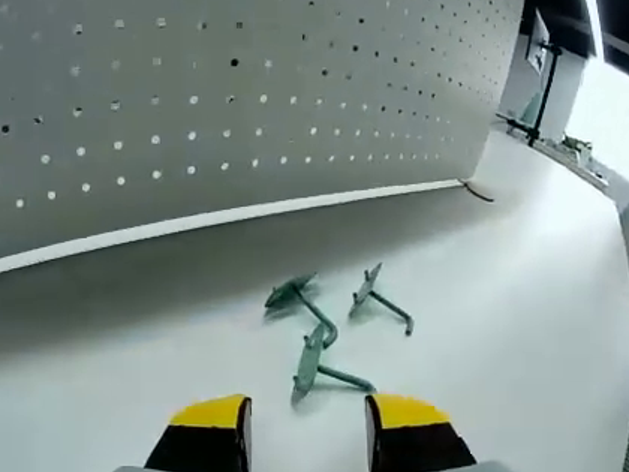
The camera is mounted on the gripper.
Input: Find an upright white pegboard and give the pixel. Don't guess: give "n/a" if it isn't shown.
Output: (198, 59)
